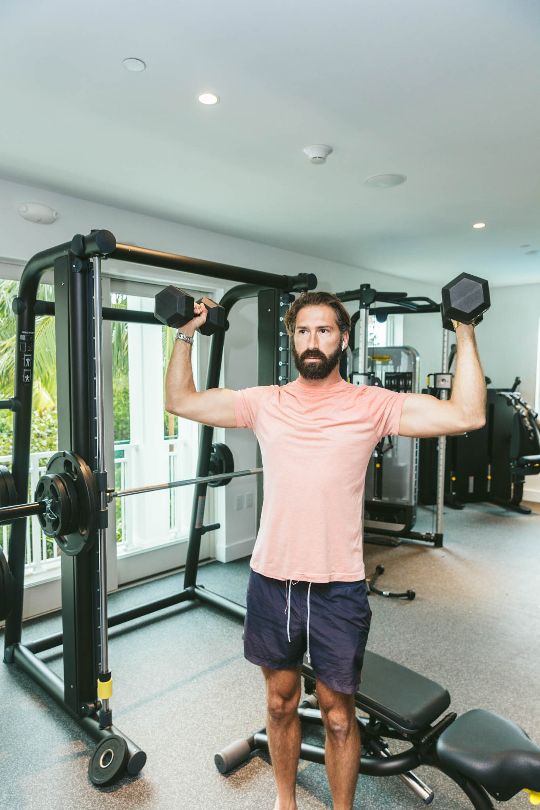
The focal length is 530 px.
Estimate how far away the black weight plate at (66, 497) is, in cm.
178.5
